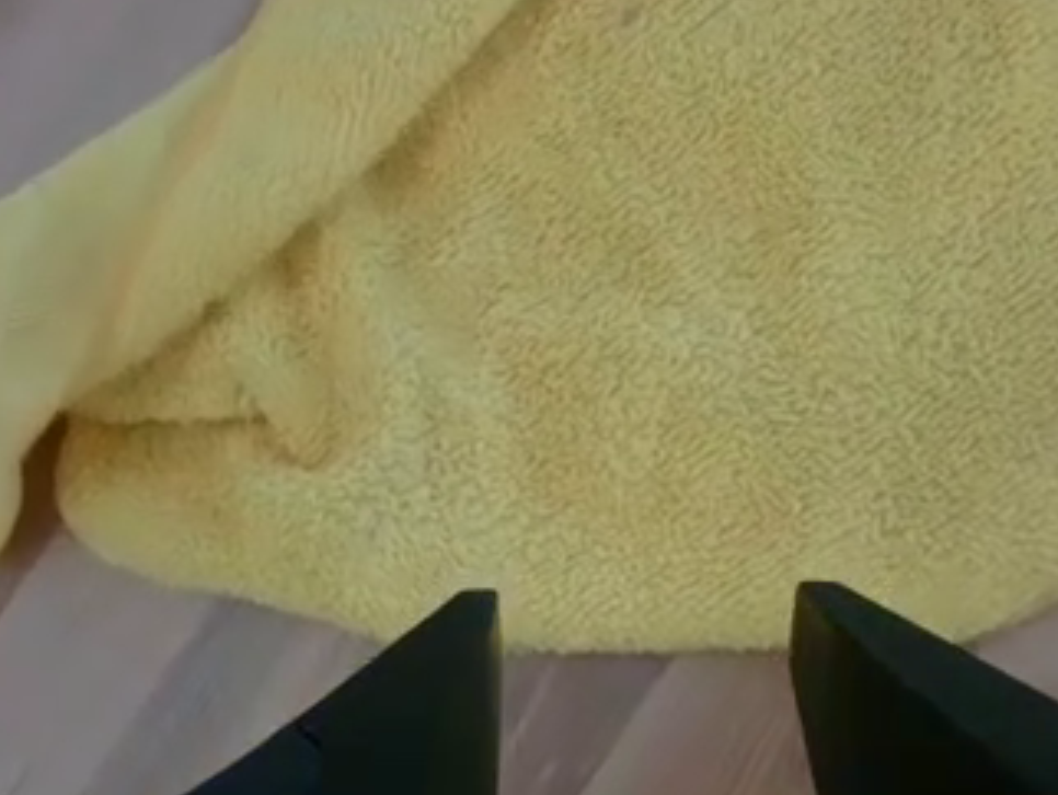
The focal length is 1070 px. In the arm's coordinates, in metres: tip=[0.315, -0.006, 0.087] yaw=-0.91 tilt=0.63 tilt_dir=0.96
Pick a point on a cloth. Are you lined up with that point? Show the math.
Cloth: at (796, 277)
Where the gripper would land, going straight down: (710, 671)
Gap right in the image ≈ 0.020 m
Gap up in the image ≈ 0.077 m
Image right, in the arm's axes = (cos(yaw), sin(yaw)) = (cos(-0.91), sin(-0.91)) = (0.614, -0.790)
Image up, in the arm's axes = (-sin(yaw), cos(yaw)) = (0.790, 0.614)
Move = gap right * image right + gap up * image up = 0.020 * (0.614, -0.790) + 0.077 * (0.790, 0.614) = (0.073, 0.031) m
Goal = tip + move = (0.315, -0.006) + (0.073, 0.031) = (0.388, 0.025) m
Length of the move = sqrt(0.073^2 + 0.031^2) = 0.079 m
Lined up (within 0.02 m)? 0.079 >= 0.02, so no
